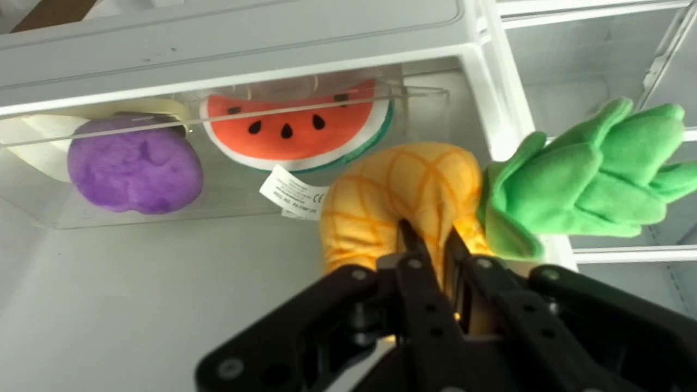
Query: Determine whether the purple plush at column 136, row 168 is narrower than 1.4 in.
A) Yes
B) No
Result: B
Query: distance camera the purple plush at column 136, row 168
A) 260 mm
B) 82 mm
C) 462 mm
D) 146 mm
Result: A
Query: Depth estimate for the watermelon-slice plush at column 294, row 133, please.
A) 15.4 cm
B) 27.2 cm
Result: B
